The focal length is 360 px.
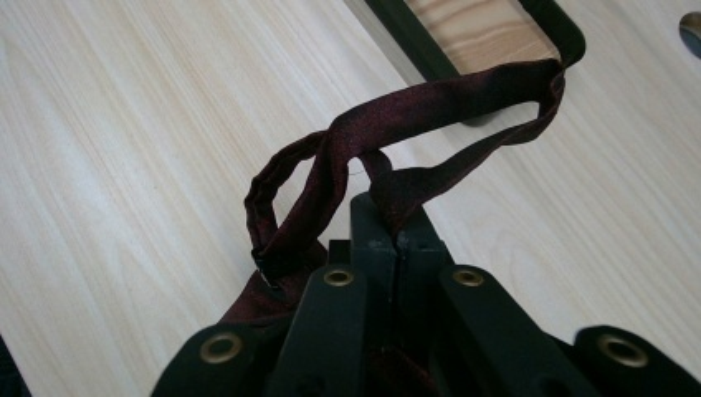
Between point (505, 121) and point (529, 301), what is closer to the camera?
point (529, 301)

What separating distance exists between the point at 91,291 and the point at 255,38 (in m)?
0.179

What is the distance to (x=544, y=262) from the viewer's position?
22.8 cm

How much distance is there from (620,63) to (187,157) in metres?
0.323

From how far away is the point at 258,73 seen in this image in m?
0.232

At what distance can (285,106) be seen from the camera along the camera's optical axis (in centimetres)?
22.9

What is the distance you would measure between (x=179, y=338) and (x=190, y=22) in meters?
0.195

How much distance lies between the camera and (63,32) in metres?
0.221

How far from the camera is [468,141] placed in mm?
242

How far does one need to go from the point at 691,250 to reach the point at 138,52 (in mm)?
390

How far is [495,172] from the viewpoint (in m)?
0.239

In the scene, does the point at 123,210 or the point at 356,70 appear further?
the point at 356,70

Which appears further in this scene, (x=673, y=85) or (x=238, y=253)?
(x=673, y=85)

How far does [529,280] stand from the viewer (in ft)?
0.734

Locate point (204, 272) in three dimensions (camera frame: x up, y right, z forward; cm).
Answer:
(-4.1, -8.1, 19.8)

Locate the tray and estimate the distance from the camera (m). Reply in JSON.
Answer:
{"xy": [546, 25], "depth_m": 0.261}

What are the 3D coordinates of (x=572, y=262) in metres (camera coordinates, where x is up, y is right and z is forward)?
(-0.041, 0.144, 0.231)

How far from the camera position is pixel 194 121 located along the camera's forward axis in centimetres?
21.9
